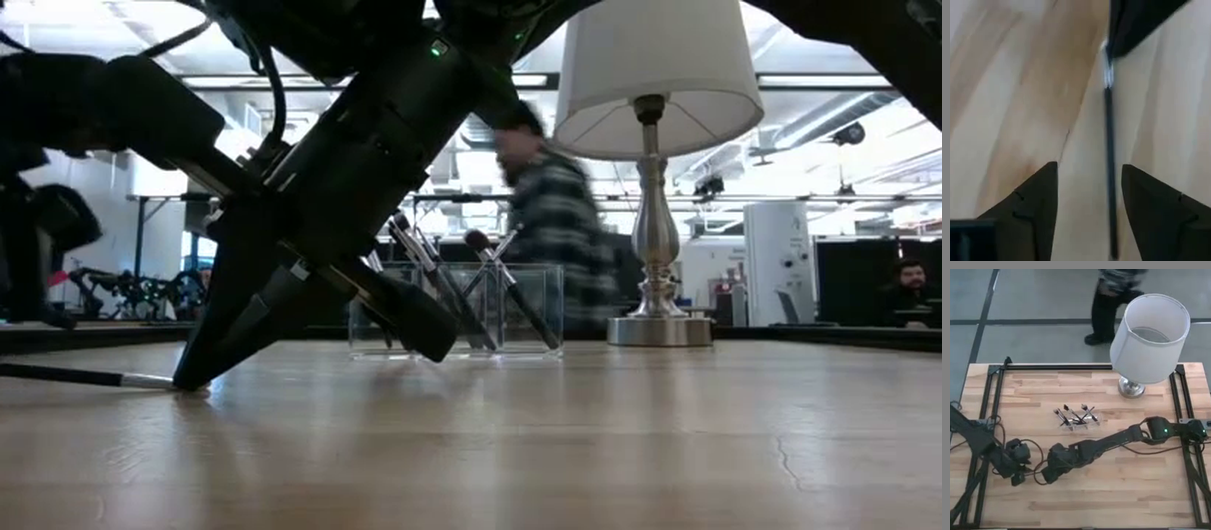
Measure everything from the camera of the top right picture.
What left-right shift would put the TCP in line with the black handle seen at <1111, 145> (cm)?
right: 1.5 centimetres
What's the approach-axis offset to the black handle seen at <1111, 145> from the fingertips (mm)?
around 45 millimetres
